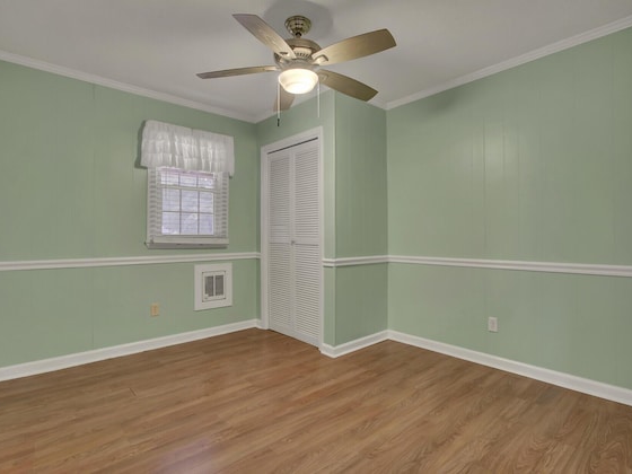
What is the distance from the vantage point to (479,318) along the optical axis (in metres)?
2.97

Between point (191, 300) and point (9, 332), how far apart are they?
54.8 inches

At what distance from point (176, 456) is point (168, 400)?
655mm

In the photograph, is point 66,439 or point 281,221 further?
point 281,221

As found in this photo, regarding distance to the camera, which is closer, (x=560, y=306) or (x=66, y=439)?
(x=66, y=439)

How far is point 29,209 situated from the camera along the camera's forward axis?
2.76m

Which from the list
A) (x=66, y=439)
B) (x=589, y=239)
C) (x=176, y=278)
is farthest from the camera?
(x=176, y=278)

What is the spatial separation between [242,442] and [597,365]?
7.68ft

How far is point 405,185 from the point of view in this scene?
3.51m

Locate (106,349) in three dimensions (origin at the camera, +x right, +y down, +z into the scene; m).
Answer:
(-1.81, 0.97, 3.09)

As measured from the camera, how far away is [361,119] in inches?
134

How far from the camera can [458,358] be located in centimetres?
307

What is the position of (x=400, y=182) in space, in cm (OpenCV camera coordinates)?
(84, -55, 356)

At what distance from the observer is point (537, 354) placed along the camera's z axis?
8.66 feet

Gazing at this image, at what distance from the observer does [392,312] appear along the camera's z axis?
3643mm

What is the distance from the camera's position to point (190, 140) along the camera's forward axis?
136 inches

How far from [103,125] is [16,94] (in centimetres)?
58

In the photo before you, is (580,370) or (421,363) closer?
(580,370)

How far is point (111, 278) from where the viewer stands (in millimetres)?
3135

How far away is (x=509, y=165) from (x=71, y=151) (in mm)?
3530

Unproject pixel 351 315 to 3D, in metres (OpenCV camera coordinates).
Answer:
(0.33, 0.73, 3.30)

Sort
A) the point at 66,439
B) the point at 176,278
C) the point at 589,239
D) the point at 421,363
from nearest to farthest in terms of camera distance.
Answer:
1. the point at 66,439
2. the point at 589,239
3. the point at 421,363
4. the point at 176,278

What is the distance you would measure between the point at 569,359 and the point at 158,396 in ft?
9.37
